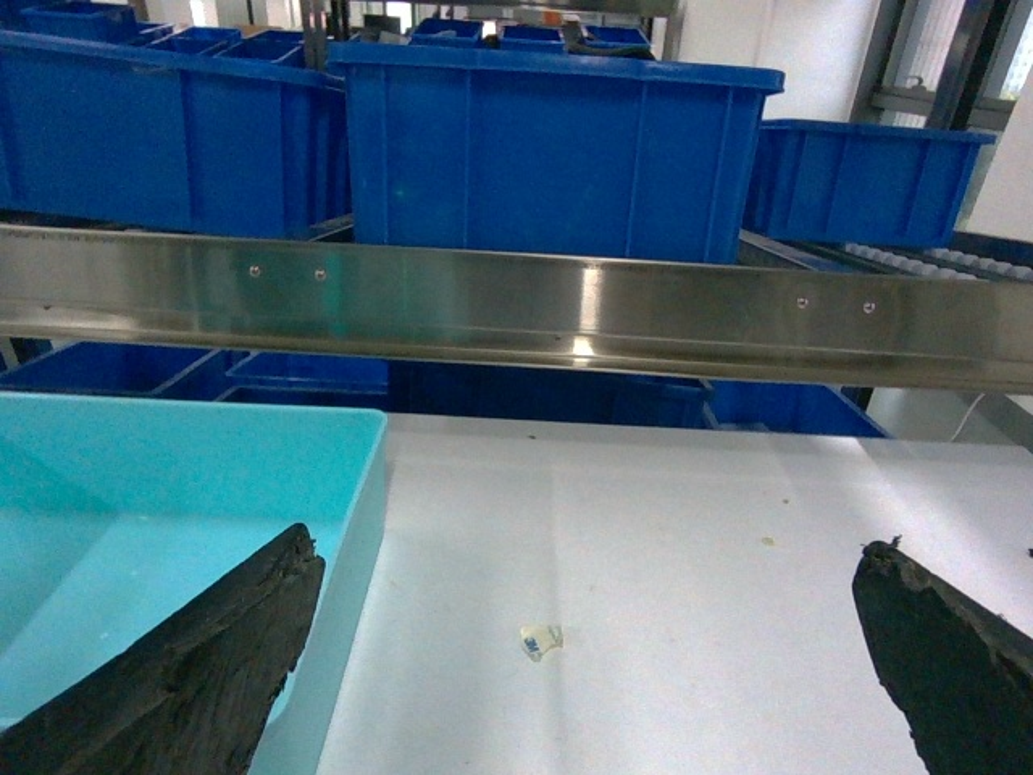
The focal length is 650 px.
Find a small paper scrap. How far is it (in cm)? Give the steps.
Pixel: (543, 643)
Edge pixels: (522, 643), (562, 643)
Apparent size = 562 − 522 = 40 px
Actual size ≈ 2.5 cm
Distance from the camera = focal length × actual size ÷ apparent size = 650 × 2.5 ÷ 40 = 40.6 cm
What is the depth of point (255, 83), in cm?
60.4
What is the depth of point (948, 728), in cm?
8.0
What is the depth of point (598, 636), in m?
0.411
